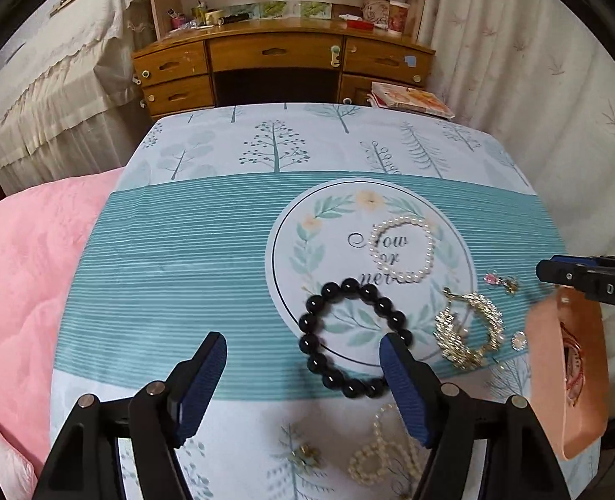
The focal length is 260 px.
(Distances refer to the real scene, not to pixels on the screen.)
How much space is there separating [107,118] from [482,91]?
1404mm

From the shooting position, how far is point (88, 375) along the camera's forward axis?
0.487ft

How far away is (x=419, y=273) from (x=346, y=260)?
0.225 ft

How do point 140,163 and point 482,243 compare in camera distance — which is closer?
point 482,243

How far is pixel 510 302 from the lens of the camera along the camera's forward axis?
0.205m

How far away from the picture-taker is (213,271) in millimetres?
213

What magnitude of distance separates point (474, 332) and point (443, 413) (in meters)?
0.169

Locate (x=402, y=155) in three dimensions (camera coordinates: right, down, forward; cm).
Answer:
(12.8, -12.8, 31.8)

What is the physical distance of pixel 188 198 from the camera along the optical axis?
25.9cm

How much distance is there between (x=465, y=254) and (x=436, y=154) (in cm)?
17.7

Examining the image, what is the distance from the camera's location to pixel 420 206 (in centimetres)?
26.7

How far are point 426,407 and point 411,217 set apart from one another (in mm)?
221

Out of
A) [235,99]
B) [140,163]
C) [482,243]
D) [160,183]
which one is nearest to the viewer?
[482,243]

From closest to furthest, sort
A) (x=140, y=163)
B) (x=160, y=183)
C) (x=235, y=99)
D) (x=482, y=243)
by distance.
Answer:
(x=482, y=243) < (x=160, y=183) < (x=140, y=163) < (x=235, y=99)

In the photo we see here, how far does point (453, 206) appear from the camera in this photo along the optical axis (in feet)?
0.893

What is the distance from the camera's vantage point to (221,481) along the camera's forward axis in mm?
120

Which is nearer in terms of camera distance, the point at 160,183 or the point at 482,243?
the point at 482,243

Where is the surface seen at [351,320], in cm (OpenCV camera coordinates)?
(3.4, 5.4, 19.4)

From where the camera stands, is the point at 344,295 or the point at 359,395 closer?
the point at 359,395

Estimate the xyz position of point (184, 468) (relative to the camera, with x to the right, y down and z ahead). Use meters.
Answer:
(-0.089, 0.156, 0.121)

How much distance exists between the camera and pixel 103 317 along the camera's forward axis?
18.1 cm

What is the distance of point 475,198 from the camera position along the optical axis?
0.286 m

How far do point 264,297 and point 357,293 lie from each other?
7.3cm
